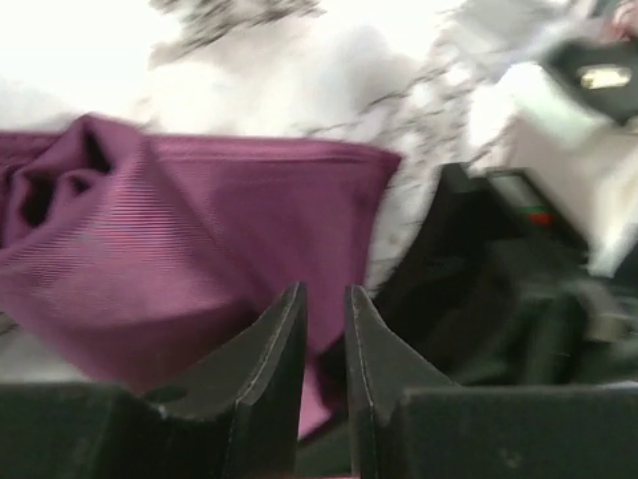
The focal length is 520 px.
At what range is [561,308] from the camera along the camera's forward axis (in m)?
0.13

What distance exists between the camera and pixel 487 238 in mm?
172

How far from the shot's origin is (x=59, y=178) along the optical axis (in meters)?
0.12

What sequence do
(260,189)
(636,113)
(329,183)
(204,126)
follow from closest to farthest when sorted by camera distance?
(636,113)
(204,126)
(260,189)
(329,183)

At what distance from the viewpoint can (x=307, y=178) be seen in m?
0.20

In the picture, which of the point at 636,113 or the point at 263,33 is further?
the point at 263,33

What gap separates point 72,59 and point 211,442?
10.9 centimetres

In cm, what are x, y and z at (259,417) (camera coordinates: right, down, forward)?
(-0.8, 2.4, 7.1)

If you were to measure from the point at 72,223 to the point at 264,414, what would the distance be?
0.219 feet

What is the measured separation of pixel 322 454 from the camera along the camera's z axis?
184 millimetres

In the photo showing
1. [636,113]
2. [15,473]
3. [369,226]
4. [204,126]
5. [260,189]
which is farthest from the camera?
[369,226]

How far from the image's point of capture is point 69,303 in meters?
0.12

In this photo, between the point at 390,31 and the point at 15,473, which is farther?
the point at 390,31

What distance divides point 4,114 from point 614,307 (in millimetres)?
156

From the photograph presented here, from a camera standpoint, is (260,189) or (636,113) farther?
(260,189)

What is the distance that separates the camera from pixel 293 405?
0.367 ft

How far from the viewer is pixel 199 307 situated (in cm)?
15.4

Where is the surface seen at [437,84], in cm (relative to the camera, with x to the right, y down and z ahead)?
(6.1, -8.0, 26.3)

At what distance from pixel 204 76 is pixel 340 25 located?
0.220 feet

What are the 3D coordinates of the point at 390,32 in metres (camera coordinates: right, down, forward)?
(0.031, -0.089, 0.221)

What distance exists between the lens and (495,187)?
16.8cm

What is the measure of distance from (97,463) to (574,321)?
0.13 m

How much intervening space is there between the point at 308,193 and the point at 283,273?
0.106 feet
